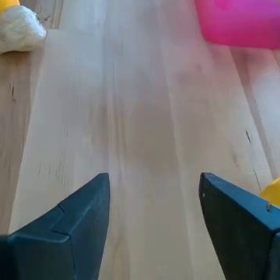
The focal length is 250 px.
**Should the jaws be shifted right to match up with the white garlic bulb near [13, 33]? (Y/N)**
N

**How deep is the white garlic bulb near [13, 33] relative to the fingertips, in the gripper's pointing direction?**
About 169 mm.

